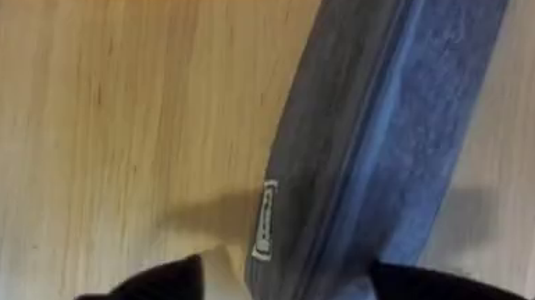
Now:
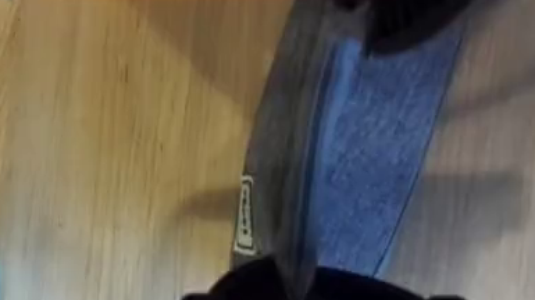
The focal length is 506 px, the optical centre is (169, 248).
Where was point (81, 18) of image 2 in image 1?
[54, 42]
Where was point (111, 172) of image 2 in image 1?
[85, 194]
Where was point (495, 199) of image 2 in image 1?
[457, 219]
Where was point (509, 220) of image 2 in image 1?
[470, 239]
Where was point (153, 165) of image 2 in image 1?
[126, 187]
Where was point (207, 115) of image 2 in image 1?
[179, 138]
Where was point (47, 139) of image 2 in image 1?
[20, 161]
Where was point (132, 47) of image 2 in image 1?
[105, 71]
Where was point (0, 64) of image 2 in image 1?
out of view
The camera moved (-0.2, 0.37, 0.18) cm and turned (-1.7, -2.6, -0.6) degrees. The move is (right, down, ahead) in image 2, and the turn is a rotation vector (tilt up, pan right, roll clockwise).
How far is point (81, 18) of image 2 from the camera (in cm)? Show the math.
Same point in image 1: (54, 42)
Lens distortion: small
Corrected for the turn = (54, 42) rotated by (1.7, 2.6, 0.6) degrees = (79, 25)
Disparity in y = 25 - 18 = 7 px, too small to triangulate
Depth by eye: about 32.0 cm
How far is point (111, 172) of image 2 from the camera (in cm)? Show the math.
Same point in image 1: (85, 194)
Lens distortion: small
Corrected for the turn = (85, 194) rotated by (1.7, 2.6, 0.6) degrees = (109, 178)
Disparity in y = 178 - 172 = 6 px, too small to triangulate
Depth by eye: about 31.6 cm
